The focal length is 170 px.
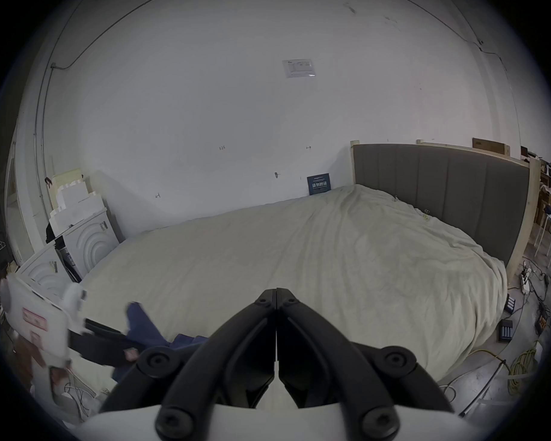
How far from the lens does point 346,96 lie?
3.346 feet

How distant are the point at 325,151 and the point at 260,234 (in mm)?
845

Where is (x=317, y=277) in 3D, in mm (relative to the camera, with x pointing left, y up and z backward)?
(-115, -155, -440)

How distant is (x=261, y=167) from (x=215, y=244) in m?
0.689

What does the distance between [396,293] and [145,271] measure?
929mm

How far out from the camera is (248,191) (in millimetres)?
1247

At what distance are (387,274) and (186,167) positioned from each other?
1346mm

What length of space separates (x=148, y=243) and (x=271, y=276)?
955mm

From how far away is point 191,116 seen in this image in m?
1.006

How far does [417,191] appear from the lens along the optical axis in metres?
0.559

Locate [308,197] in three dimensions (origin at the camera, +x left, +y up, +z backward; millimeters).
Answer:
(-226, 160, -1159)

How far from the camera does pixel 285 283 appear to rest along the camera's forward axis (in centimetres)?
44.6

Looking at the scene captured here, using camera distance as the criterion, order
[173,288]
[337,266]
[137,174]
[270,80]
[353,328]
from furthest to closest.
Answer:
[137,174] > [270,80] > [173,288] > [337,266] > [353,328]

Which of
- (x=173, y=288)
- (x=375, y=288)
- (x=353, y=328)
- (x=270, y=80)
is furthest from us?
(x=270, y=80)

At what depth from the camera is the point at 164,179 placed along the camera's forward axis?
115.3cm

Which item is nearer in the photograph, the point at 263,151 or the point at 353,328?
the point at 353,328

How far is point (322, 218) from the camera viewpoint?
74.9 cm

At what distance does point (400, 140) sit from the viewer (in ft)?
3.786

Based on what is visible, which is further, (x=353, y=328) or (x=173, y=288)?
(x=173, y=288)

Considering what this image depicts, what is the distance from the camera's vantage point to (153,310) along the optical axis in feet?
1.319

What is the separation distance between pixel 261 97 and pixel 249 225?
90.7cm

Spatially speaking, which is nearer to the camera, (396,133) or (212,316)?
(212,316)

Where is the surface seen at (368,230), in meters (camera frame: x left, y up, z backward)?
(-0.342, -0.037, -0.573)
